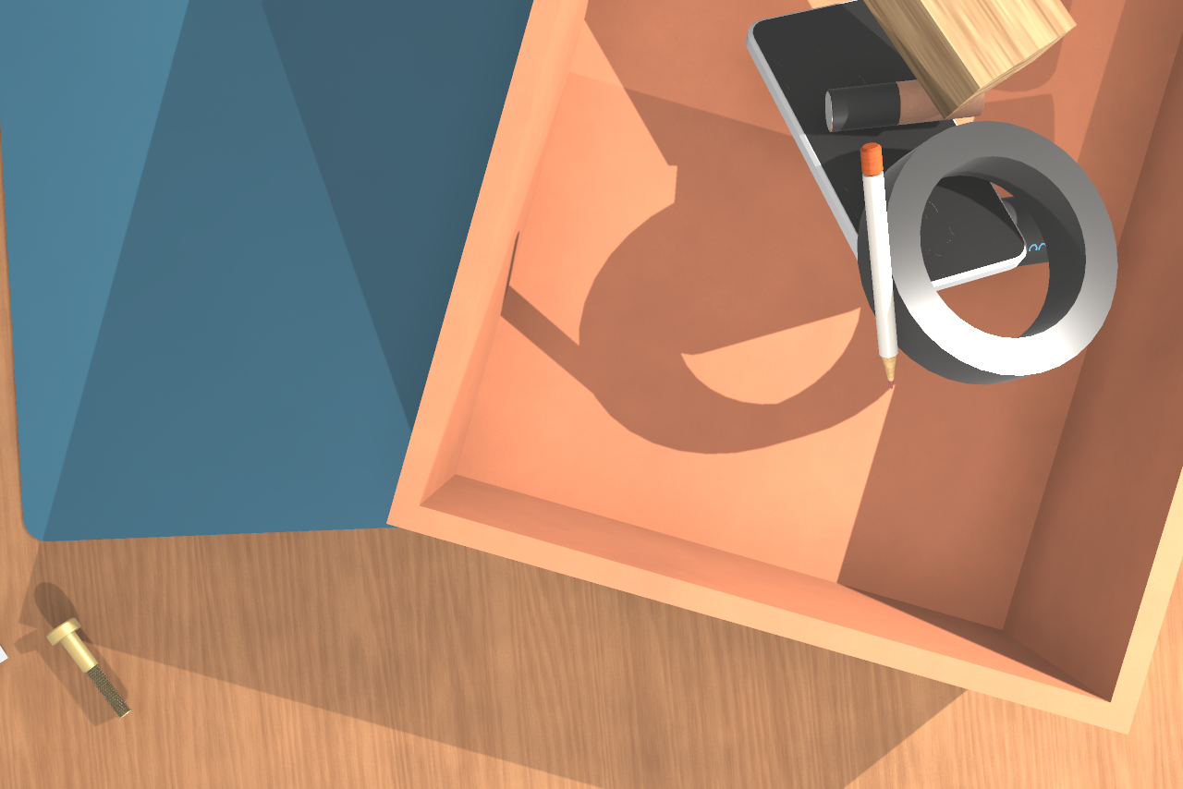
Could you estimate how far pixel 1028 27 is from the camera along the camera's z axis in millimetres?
447

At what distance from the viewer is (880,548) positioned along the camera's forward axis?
21.97 inches

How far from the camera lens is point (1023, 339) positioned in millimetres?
457

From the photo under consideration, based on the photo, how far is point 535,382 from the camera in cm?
55.5

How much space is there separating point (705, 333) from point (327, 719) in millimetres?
268

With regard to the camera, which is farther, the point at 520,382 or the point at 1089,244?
the point at 520,382

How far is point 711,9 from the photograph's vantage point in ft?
1.802

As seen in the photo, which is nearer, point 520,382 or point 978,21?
point 978,21

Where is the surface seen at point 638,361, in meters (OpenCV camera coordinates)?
(0.023, -0.016, 0.555)

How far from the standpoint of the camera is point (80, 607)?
0.563m

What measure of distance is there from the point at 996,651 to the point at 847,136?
234 millimetres

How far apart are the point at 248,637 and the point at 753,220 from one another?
12.71 inches

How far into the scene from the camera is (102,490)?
56.0 centimetres

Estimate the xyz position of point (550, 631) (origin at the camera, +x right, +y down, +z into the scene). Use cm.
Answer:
(-2.0, 11.8, 56.4)

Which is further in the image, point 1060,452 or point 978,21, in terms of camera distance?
point 1060,452

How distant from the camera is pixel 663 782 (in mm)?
566

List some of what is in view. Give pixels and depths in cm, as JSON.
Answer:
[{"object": "battery", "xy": [886, 106], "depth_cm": 48.8}]

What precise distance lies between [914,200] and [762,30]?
125mm
